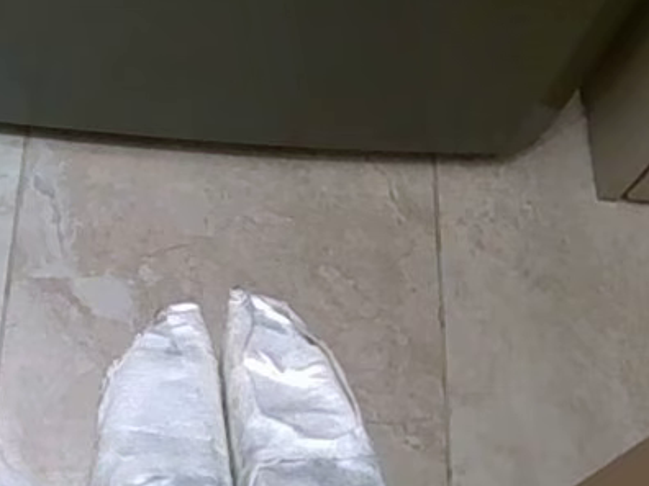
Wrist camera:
How far is the spot at pixel (x=562, y=328) from me, looking through this camera? Give it in centimetres. Answer in a sentence.
=> The photo places the spot at pixel (x=562, y=328) at a depth of 84.3 cm.
Checking: how far is the spot at pixel (x=535, y=360) from my camera right now? Give it in centimetres. Answer in a sentence.
=> From where the picture was taken, the spot at pixel (x=535, y=360) is about 82.5 cm away.
i need the depth for the spot at pixel (x=469, y=72)
Give it in centimetres. Tell me briefly.
=> The depth of the spot at pixel (x=469, y=72) is 78.5 cm.
What's the distance to the spot at pixel (x=476, y=120) from the camera position? Give it in centimetres. Answer in a sentence.
=> In camera coordinates, the spot at pixel (x=476, y=120) has a depth of 83.8 cm.
Tell me the distance from the viewpoint to the spot at pixel (x=538, y=144). Give it in centimetres. Answer in a sentence.
=> Judging by eye, the spot at pixel (x=538, y=144) is 92.2 cm from the camera.
How far does the spot at pixel (x=469, y=72) sit from the spot at pixel (x=574, y=210)? Give it in centimetres. Answer in a sentence.
=> The distance of the spot at pixel (x=574, y=210) from the spot at pixel (x=469, y=72) is about 17.6 cm.
How much distance lies between the spot at pixel (x=538, y=144) and the spot at pixel (x=535, y=360), point to point? Give it in centimetres. Answer in a sentence.
=> The spot at pixel (x=535, y=360) lies at a distance from the spot at pixel (x=538, y=144) of about 19.3 cm.
